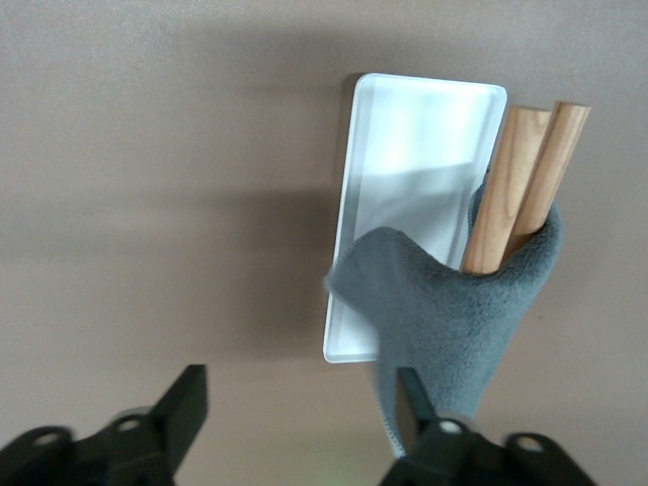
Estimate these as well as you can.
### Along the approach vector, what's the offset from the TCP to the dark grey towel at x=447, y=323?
roughly 27 mm

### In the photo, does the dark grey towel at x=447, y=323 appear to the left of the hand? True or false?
false

